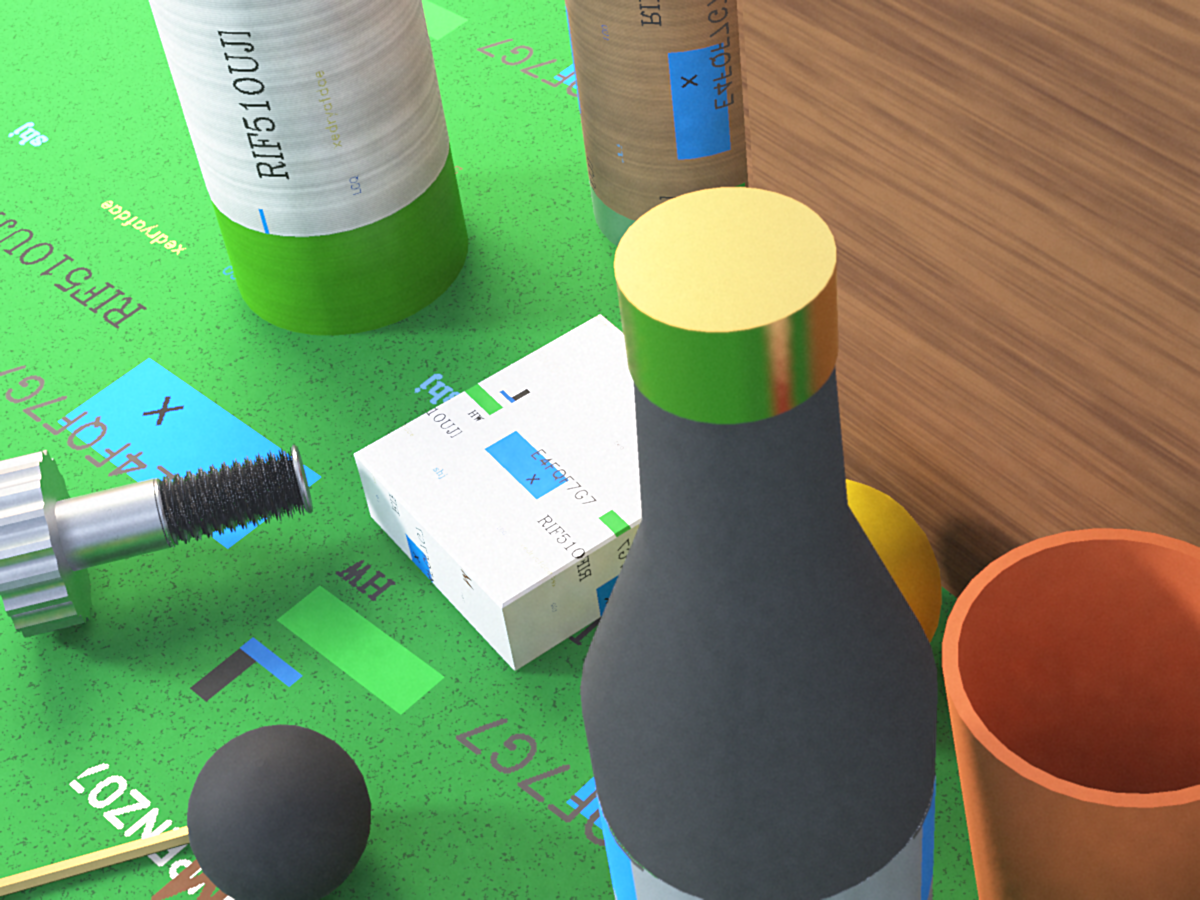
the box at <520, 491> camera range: 53 centimetres
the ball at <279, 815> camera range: 45 centimetres
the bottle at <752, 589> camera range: 29 centimetres
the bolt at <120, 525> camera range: 53 centimetres
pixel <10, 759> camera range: 51 centimetres
